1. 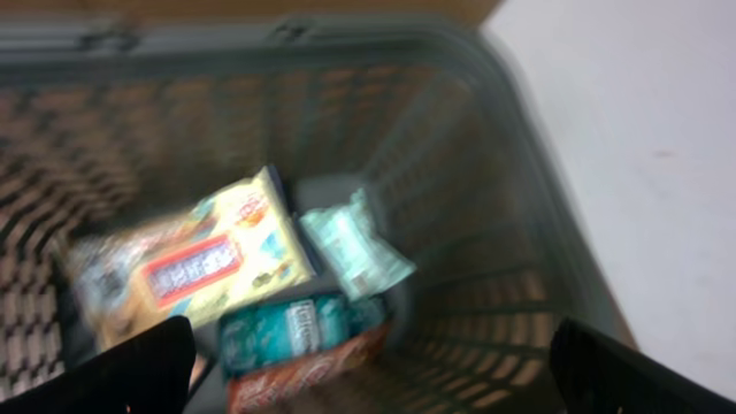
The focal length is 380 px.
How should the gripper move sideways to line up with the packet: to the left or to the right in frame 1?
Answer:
left
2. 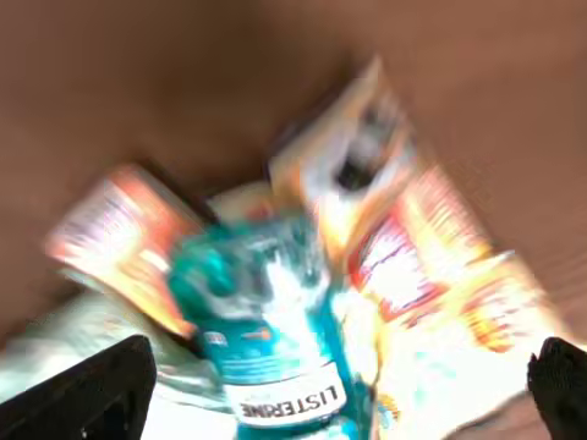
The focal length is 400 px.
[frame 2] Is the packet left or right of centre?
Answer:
left
